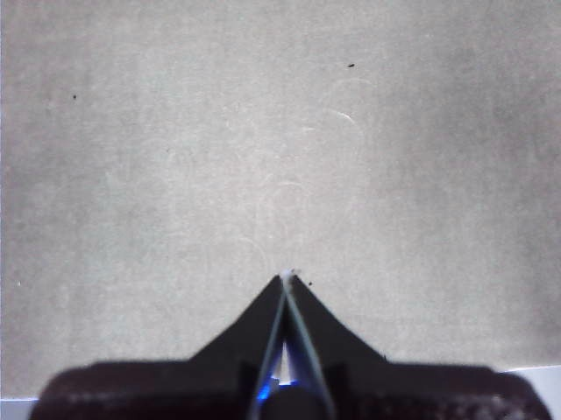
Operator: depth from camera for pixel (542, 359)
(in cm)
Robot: 28.3cm.
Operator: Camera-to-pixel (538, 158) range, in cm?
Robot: 30.6cm.
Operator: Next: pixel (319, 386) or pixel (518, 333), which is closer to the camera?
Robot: Pixel (319, 386).
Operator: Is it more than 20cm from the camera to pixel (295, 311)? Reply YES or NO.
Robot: NO.
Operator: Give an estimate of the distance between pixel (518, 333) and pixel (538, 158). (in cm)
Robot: 13.4cm.
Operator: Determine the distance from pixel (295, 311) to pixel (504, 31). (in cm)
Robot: 33.2cm.
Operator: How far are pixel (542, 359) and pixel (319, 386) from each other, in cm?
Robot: 28.2cm.
